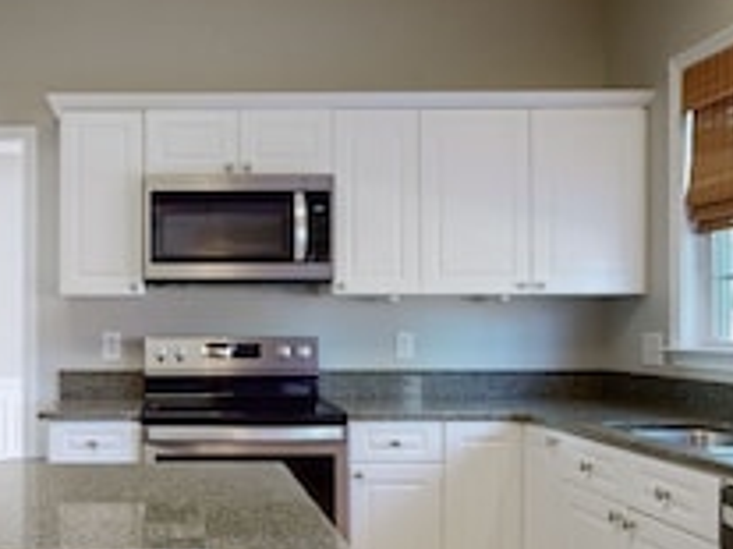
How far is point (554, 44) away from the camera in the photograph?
14.5 ft

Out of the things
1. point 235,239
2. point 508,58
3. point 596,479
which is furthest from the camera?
point 508,58

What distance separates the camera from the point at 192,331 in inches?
156

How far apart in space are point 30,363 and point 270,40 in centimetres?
177

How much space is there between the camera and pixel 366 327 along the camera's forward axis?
4157mm

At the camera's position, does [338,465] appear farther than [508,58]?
No

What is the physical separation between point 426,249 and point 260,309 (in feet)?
2.43

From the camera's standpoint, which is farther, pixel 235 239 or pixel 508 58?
pixel 508 58

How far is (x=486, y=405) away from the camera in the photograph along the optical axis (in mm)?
4118

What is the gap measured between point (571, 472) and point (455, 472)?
1.53 ft

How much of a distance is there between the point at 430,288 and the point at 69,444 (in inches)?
61.6

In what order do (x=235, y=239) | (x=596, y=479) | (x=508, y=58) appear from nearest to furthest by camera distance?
(x=596, y=479)
(x=235, y=239)
(x=508, y=58)

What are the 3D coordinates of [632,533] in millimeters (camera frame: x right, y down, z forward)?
(720, 747, 2883)

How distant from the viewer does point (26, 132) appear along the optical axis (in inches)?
153

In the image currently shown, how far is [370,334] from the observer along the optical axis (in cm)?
416

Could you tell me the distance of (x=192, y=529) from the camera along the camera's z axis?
57.7 inches

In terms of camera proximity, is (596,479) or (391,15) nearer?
(596,479)

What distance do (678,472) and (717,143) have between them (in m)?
1.39

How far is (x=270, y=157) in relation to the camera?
3.76m

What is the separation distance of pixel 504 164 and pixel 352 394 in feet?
3.67

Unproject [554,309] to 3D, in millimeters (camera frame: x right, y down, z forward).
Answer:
(759, 164, 4350)

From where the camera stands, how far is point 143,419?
3.39 m

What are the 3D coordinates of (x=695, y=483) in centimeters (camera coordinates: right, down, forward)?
(79, 53, 257)
